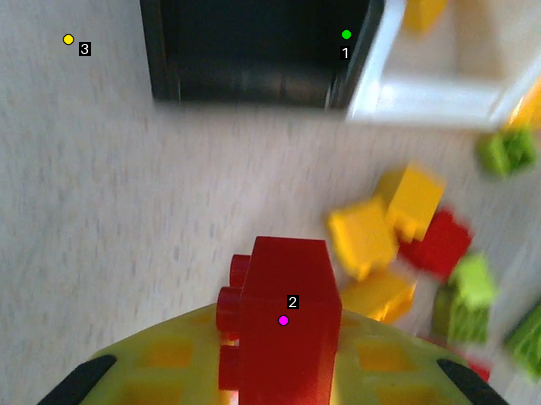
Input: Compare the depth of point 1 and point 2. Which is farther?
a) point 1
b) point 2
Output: a
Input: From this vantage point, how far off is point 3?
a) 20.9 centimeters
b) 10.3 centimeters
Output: a
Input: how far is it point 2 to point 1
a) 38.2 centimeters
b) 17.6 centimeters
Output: b
